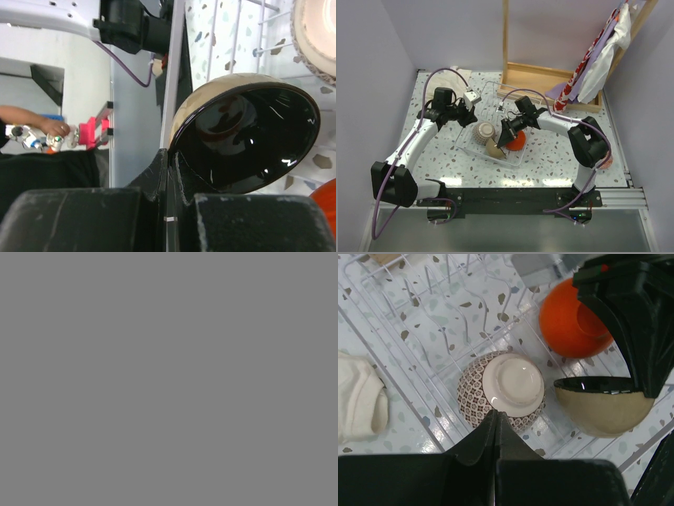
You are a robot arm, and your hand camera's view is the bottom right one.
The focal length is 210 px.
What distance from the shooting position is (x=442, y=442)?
0.299m

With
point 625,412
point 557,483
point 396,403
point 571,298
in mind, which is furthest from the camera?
point 396,403

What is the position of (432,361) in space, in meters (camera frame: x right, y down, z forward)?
(-0.116, -0.031, 0.308)

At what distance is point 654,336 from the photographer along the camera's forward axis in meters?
0.150

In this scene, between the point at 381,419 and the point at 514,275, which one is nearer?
the point at 381,419

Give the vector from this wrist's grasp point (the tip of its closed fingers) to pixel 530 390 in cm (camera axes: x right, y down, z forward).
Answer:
(3.1, -1.5, 7.7)

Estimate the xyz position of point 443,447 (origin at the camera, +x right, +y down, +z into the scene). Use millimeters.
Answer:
(-97, 96, 299)

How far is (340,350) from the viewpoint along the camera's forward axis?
0.296 meters

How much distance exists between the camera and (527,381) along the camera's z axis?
22.7 centimetres

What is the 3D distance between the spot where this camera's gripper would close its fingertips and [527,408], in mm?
81

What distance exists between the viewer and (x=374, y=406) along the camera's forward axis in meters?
0.274

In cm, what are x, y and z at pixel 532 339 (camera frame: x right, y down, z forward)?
(3.7, -6.6, 32.5)

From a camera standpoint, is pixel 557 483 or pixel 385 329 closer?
pixel 557 483

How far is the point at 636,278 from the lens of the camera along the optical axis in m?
0.124

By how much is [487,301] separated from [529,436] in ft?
0.722

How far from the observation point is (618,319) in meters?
0.161

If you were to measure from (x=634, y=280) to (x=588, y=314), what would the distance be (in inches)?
4.60

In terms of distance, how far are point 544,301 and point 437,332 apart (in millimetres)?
166

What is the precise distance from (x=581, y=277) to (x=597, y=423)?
134 mm

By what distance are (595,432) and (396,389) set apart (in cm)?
27.5

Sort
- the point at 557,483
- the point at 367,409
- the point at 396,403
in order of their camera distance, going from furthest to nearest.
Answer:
the point at 396,403
the point at 367,409
the point at 557,483

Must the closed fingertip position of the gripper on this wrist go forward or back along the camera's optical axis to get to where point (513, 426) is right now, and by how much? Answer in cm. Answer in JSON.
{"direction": "forward", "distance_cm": 7.9}

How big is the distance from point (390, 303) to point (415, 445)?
21.7 cm

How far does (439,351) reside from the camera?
31.1cm

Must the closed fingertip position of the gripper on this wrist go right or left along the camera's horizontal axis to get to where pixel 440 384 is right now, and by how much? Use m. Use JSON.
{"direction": "left", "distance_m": 0.096}

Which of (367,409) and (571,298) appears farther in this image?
(367,409)

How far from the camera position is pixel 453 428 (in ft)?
0.992
